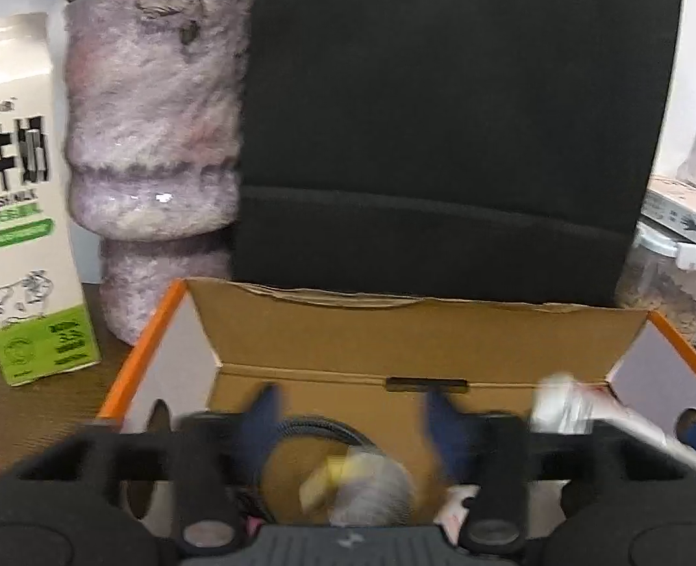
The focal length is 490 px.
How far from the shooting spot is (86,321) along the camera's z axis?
11.23 inches

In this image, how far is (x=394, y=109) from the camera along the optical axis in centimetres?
25.2

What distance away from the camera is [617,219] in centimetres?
27.0

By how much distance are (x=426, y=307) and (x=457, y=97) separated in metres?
0.124

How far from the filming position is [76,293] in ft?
0.894

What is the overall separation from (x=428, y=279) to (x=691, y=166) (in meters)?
0.305

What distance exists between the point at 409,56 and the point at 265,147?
93 mm

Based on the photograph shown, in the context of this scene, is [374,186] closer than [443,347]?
Yes

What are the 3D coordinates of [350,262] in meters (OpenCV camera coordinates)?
(0.002, -0.012, 0.289)

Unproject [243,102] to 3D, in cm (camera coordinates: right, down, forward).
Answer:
(-5.7, -9.9, 25.0)

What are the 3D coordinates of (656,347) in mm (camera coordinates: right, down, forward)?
(213, 46, 285)

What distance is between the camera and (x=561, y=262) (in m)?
0.286

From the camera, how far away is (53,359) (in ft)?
0.912

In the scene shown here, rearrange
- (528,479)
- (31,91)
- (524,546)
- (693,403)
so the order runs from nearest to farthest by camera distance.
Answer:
(524,546), (528,479), (31,91), (693,403)

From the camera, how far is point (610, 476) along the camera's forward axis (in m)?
0.071

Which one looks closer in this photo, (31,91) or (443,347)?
(31,91)

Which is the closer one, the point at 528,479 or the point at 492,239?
the point at 528,479

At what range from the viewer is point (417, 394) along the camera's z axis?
31.1cm

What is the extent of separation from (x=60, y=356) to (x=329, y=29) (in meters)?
0.262

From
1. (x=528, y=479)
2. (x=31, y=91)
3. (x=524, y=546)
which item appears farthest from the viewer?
(x=31, y=91)

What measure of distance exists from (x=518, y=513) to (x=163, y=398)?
20.1cm

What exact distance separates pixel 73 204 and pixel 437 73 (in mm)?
225

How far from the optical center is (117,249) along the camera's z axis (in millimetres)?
291
